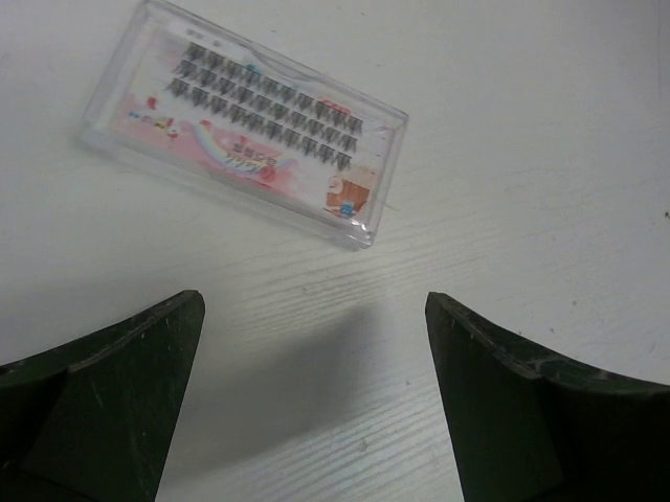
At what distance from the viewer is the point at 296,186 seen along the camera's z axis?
17.5 centimetres

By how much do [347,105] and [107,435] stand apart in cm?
15.7

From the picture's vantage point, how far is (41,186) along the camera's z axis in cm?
14.8

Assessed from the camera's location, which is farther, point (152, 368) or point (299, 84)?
point (299, 84)

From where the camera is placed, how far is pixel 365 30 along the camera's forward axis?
19.5cm

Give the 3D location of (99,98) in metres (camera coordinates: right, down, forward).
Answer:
(-0.088, -0.061, 0.158)

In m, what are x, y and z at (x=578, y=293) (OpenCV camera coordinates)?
(0.129, 0.020, 0.209)

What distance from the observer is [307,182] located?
0.177m

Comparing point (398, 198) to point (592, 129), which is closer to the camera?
point (398, 198)

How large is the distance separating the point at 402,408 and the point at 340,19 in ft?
0.589

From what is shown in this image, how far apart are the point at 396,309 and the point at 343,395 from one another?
0.141 feet

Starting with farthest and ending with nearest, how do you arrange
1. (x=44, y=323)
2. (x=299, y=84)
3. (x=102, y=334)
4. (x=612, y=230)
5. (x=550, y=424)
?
(x=612, y=230) → (x=299, y=84) → (x=44, y=323) → (x=102, y=334) → (x=550, y=424)

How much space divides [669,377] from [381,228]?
18.0cm

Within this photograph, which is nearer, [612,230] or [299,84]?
[299,84]

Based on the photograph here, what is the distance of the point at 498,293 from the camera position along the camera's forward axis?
0.196 meters

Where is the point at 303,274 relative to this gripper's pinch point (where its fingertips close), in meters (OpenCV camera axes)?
(-0.005, -0.009, 0.021)

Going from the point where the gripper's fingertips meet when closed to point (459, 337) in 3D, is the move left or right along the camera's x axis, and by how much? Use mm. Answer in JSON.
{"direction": "right", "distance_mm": 42}

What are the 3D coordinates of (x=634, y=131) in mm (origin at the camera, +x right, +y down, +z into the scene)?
(179, -72, 237)

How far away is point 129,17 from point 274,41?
0.195 ft

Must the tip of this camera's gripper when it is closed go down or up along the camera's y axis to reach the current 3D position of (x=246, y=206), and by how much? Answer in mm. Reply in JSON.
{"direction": "up", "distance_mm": 37}

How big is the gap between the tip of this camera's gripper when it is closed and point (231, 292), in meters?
0.034

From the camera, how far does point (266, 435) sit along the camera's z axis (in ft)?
0.518

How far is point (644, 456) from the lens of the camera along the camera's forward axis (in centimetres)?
5.1

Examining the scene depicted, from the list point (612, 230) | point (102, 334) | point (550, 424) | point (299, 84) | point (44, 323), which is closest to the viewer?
point (550, 424)

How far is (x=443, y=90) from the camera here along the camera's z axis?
203 millimetres

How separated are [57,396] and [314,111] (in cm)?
14.8

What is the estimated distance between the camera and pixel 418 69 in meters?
0.201
